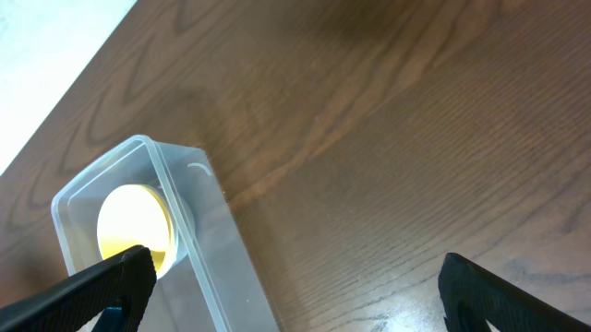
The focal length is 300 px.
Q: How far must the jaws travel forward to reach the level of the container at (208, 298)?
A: 5.0 in
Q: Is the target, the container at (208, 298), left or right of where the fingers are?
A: left
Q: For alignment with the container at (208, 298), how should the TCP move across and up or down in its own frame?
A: left 3.1 in and down 6.1 in
